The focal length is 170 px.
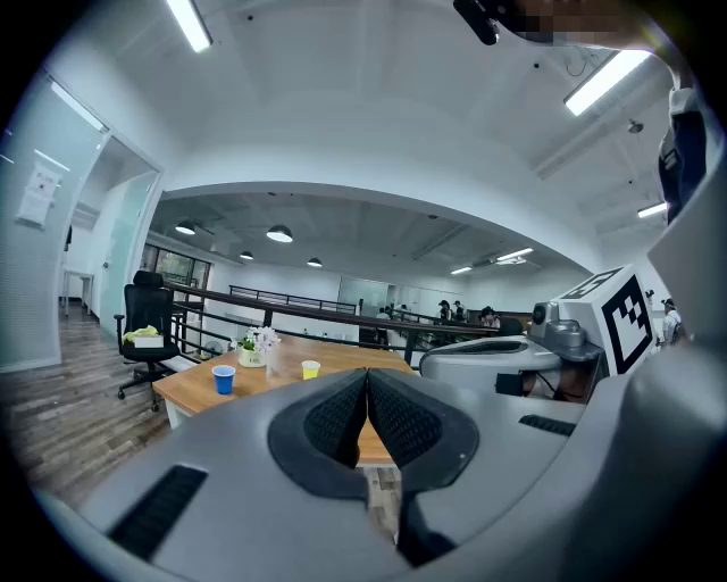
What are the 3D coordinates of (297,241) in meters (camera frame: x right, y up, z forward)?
(-2.584, 1.722, 6.142)

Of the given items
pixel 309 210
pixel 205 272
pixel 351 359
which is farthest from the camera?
pixel 205 272

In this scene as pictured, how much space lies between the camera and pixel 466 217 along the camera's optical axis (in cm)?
166.3

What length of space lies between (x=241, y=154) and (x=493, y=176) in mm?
3135

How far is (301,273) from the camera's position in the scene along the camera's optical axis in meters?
6.299

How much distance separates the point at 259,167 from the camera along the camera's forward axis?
4.760ft

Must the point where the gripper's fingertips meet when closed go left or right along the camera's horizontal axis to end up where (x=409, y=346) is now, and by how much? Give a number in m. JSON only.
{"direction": "right", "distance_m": 0.395}

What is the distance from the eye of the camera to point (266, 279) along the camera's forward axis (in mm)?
6133

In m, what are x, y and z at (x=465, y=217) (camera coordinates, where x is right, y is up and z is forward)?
(1.104, 0.766, 1.666)

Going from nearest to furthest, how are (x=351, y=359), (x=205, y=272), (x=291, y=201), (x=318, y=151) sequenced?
(x=351, y=359) < (x=318, y=151) < (x=291, y=201) < (x=205, y=272)

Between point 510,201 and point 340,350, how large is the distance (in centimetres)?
264.1

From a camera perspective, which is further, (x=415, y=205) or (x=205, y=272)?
(x=205, y=272)

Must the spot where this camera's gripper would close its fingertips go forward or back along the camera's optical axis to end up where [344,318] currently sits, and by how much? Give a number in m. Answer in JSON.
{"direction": "forward", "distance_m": 1.332}

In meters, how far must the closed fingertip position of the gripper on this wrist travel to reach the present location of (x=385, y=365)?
0.980

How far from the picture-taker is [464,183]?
1.631 metres

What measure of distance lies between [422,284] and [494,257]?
2736 millimetres

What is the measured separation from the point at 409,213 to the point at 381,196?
10.156 ft

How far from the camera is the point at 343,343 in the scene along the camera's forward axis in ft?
4.795

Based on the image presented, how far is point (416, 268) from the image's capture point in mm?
6420

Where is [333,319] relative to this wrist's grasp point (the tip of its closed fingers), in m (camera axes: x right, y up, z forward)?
(-0.281, -0.232, 1.333)

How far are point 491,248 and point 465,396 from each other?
21.169 feet

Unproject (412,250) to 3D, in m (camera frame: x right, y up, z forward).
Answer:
(1.811, 1.378, 6.306)

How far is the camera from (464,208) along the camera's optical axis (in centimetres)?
160.3

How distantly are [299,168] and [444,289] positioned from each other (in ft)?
20.949

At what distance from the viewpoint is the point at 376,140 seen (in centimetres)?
156.3

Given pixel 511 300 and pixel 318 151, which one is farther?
pixel 511 300

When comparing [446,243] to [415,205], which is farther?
[446,243]
